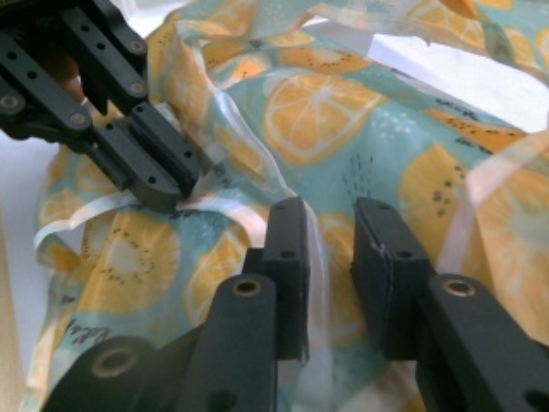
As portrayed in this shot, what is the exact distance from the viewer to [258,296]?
0.067 m

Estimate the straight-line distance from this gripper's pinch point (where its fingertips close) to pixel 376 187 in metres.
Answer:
0.024

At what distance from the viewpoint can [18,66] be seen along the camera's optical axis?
149 mm

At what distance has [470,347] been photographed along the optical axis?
5.3 cm

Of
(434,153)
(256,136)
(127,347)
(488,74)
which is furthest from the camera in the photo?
(488,74)

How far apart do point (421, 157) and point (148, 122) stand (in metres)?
0.114

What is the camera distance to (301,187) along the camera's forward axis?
0.149 metres

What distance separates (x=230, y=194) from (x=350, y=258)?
68 mm

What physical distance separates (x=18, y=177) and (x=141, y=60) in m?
0.182

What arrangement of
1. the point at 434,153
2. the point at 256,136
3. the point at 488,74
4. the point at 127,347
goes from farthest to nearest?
1. the point at 488,74
2. the point at 256,136
3. the point at 434,153
4. the point at 127,347

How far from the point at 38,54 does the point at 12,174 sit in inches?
6.42

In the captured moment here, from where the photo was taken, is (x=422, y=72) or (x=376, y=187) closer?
(x=376, y=187)

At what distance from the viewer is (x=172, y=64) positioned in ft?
0.612

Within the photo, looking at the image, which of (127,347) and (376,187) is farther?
(376,187)

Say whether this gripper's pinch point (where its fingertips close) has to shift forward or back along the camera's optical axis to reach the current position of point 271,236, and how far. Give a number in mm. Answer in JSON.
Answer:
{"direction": "back", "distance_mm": 25}

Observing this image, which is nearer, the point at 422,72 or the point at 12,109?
the point at 12,109

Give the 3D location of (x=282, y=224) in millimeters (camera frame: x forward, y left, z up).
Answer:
(92, -2, -4)

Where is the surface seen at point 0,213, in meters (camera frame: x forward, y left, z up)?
(0.277, 0.196, -0.006)

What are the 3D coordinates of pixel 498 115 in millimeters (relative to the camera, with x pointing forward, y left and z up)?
(342, -214, 86)

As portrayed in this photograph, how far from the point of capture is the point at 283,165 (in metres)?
0.155

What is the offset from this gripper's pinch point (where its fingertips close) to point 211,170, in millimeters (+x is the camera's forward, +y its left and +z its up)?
(58, 43, 22)

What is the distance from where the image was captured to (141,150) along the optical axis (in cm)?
16.0

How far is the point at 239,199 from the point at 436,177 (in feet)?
0.253

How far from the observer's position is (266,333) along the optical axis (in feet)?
0.189

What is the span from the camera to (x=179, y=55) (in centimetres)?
18.2

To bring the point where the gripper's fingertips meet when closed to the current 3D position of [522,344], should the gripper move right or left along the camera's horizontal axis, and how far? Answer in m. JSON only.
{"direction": "right", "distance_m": 0.021}

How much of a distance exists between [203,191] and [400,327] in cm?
11.1
